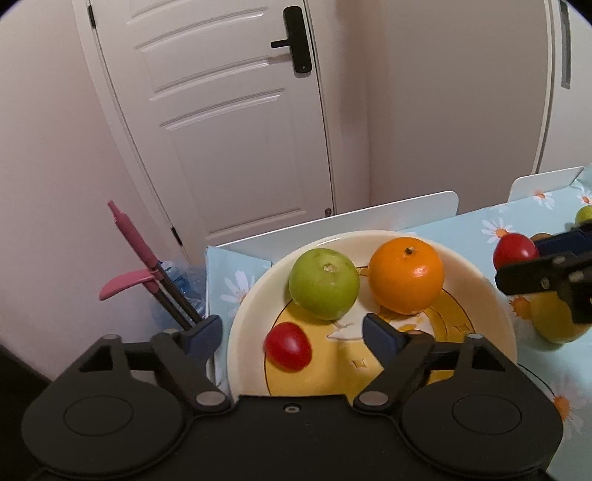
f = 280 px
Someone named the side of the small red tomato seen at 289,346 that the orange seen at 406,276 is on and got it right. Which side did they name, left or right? right
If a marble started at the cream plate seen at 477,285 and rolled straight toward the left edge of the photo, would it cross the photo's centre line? yes
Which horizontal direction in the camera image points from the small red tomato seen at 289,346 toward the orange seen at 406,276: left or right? right
